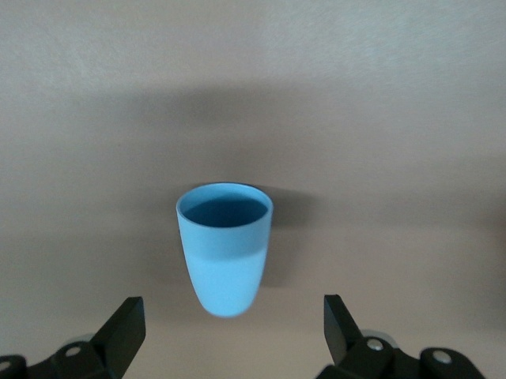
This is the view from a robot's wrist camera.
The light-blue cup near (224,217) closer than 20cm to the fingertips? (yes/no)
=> yes
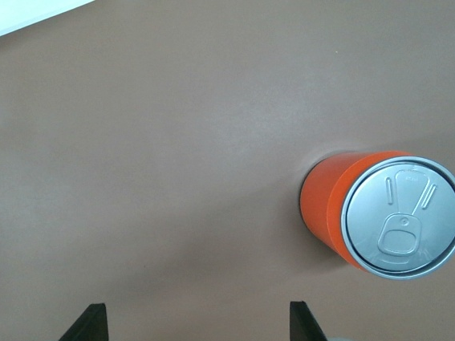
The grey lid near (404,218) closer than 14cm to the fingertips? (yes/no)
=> no
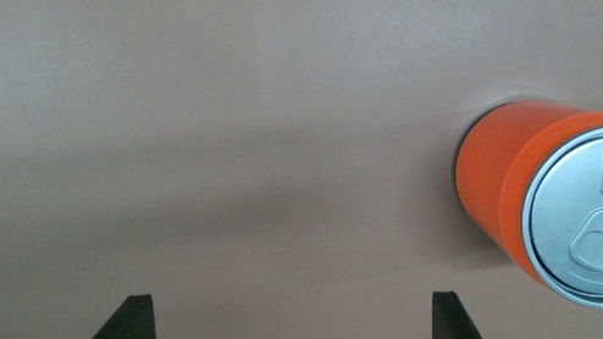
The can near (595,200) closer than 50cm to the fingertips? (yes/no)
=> yes
